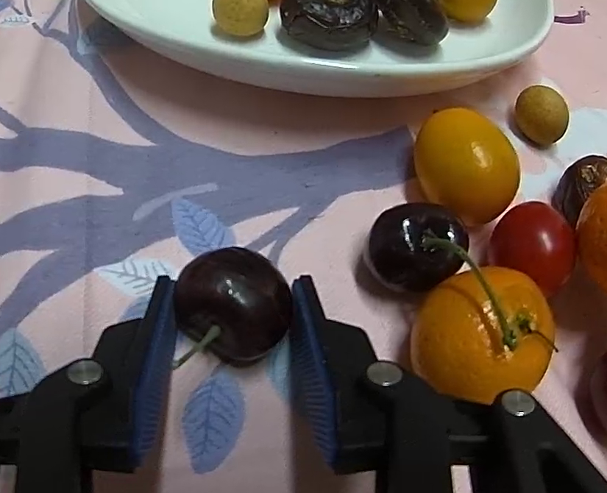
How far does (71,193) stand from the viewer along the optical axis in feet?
0.466

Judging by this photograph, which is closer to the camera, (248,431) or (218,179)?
(248,431)

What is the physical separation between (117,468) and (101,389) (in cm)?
1.6

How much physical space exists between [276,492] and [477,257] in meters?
0.096

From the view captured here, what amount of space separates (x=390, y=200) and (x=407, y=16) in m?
0.079

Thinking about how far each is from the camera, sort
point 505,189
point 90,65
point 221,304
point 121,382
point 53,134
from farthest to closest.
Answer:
point 90,65, point 53,134, point 505,189, point 221,304, point 121,382

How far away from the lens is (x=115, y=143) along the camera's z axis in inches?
6.07

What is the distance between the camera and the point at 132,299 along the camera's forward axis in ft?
0.417

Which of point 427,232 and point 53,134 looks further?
point 53,134

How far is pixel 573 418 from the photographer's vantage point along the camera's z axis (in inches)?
4.71

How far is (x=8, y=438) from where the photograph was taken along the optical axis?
0.063 metres

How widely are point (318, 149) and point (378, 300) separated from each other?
2.40 inches

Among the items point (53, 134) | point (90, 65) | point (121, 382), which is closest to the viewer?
point (121, 382)

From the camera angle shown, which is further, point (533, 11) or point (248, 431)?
point (533, 11)

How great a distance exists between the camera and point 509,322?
0.100 metres

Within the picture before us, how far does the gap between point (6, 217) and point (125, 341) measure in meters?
0.084

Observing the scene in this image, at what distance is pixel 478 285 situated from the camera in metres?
0.108

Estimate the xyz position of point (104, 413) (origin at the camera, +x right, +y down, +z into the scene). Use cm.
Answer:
(-3.4, 3.1, 7.2)

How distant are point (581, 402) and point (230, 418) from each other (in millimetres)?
111

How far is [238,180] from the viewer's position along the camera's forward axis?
152mm

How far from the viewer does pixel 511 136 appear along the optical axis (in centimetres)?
17.6

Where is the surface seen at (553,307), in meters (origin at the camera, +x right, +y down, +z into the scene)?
(0.087, 0.024, 0.139)

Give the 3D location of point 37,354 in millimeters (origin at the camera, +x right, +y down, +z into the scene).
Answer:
(-76, 35, 115)
